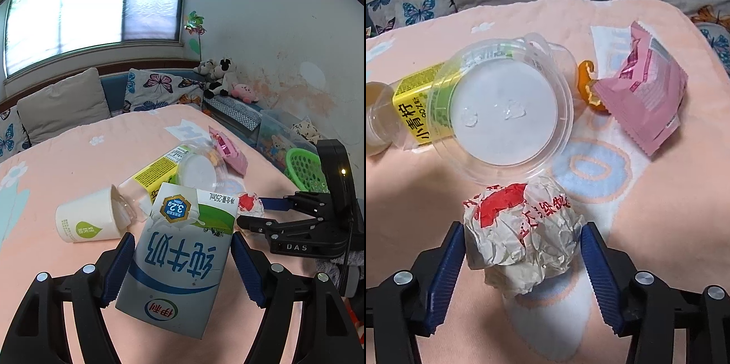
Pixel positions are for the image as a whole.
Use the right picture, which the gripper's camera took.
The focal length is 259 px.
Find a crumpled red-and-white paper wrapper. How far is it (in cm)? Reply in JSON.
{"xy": [521, 230], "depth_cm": 10.0}
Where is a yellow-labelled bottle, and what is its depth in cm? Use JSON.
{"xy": [416, 109], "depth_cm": 18.4}
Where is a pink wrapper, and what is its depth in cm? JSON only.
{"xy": [642, 92], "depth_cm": 14.3}
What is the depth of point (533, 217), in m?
0.10
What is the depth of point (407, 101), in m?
0.18
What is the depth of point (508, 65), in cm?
16.5
